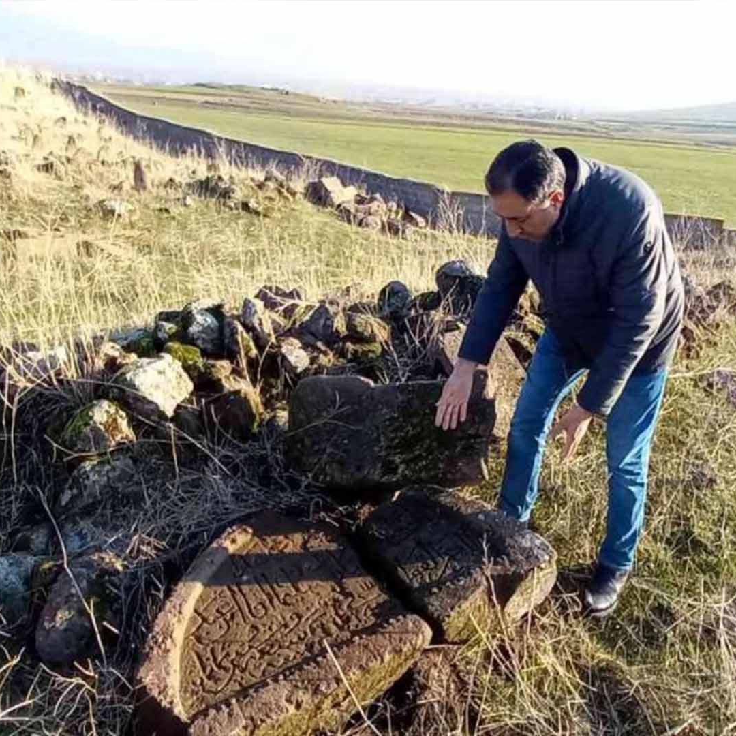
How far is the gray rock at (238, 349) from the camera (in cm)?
442.6
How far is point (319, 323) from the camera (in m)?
4.836
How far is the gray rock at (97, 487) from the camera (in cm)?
361.5
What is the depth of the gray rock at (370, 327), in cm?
485.9
